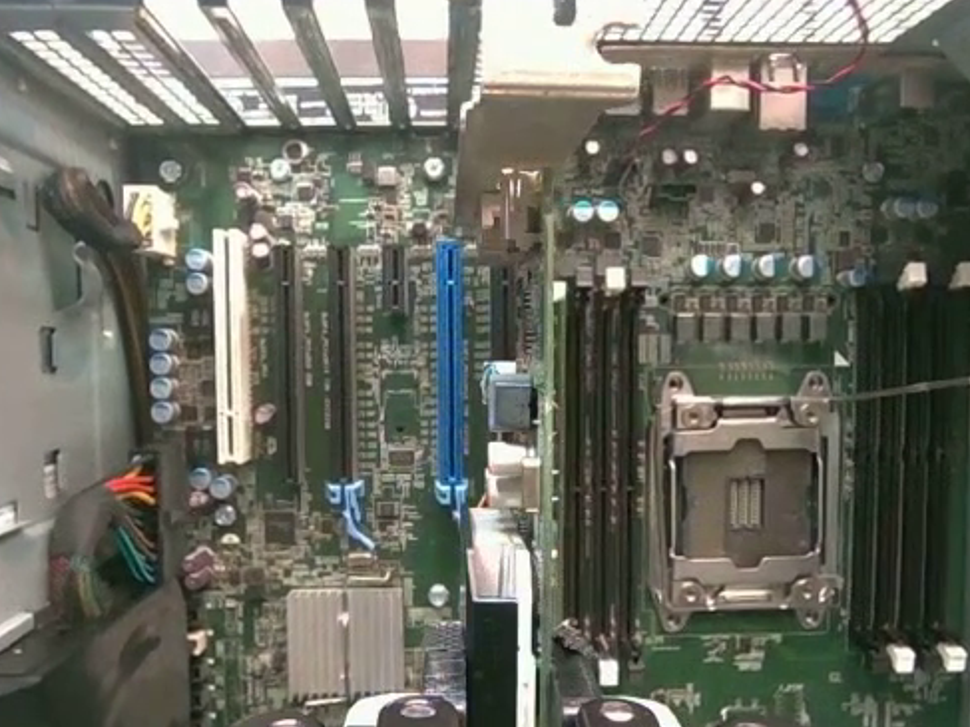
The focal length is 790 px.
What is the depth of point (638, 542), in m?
0.307
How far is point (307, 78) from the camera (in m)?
0.245
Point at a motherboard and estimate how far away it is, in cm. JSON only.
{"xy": [391, 415], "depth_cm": 30.4}
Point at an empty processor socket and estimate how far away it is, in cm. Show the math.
Position in the image: (745, 496)
Endpoints: (741, 396), (744, 611)
Apparent size = sqrt((744 - 741)**2 + (611 - 396)**2) = 215 px
Physical size ~ 8.5 cm
Depth = focal length * physical size / apparent size = 790 * 8.5 / 215 = 31.2 cm
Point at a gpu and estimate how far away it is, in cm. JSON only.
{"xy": [496, 714], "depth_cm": 12.0}
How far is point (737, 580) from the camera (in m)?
0.307
